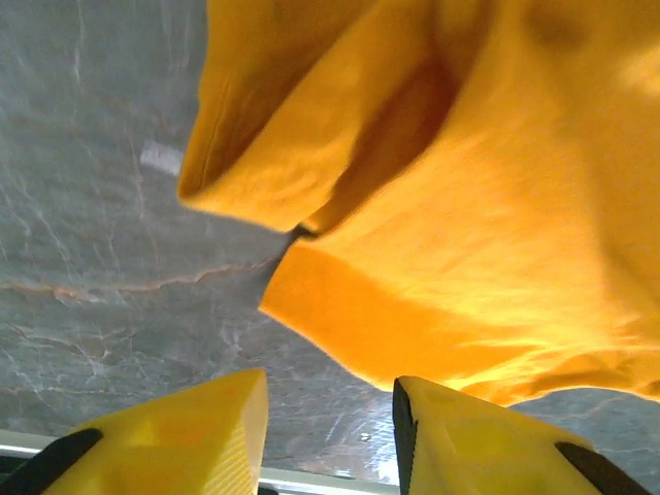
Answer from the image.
the orange cloth at x=464, y=146 left or right of hand:
right
the orange cloth at x=464, y=146 z distance from camera:
0.127 m
